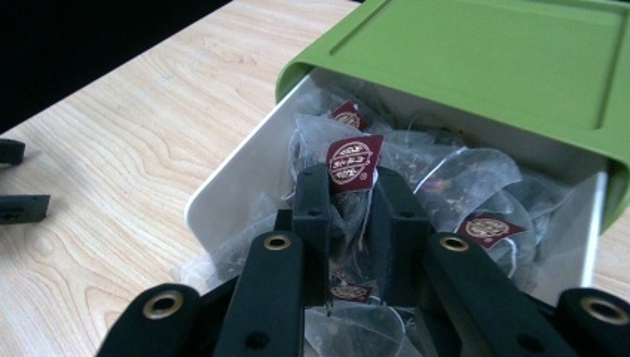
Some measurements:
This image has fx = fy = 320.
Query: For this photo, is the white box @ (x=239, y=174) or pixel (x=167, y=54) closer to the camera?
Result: the white box @ (x=239, y=174)
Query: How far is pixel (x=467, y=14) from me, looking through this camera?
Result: 182 mm
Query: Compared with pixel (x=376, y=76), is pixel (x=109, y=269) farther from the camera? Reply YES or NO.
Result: YES
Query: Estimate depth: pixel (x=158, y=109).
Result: 357 mm
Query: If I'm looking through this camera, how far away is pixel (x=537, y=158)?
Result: 142 mm
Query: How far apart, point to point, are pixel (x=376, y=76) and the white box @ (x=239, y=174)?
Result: 77 mm
